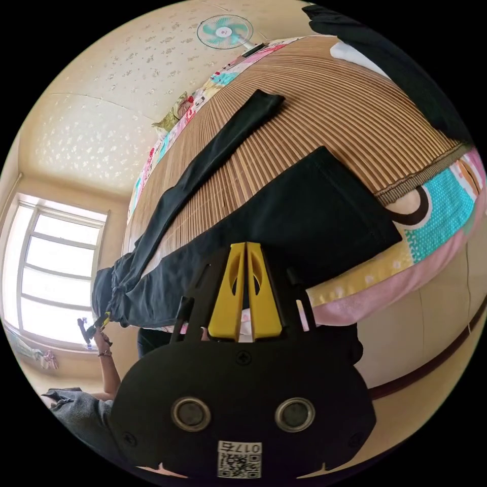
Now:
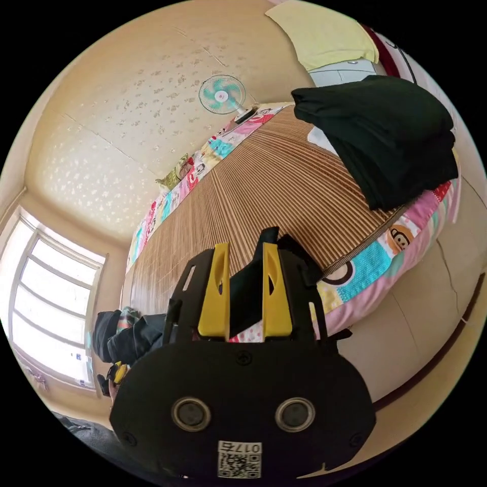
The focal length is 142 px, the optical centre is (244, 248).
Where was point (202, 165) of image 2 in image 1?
[202, 98]
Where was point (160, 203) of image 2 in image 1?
[157, 147]
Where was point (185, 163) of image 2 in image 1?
[184, 101]
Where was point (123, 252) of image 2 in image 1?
[124, 206]
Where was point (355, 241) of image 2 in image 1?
[424, 158]
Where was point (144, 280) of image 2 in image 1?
[137, 229]
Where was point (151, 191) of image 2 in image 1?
[149, 138]
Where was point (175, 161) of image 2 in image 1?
[173, 101]
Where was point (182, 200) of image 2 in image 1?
[177, 137]
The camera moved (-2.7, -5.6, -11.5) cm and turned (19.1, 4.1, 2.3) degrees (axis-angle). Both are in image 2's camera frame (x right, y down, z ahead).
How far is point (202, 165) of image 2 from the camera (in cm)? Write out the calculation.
Match in image 1: (202, 98)
Lens distortion: too large to triangulate
Depth ~ 83.2 cm
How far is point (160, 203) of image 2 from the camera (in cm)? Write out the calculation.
Match in image 1: (157, 147)
Lens distortion: too large to triangulate
Depth ~ 116.8 cm
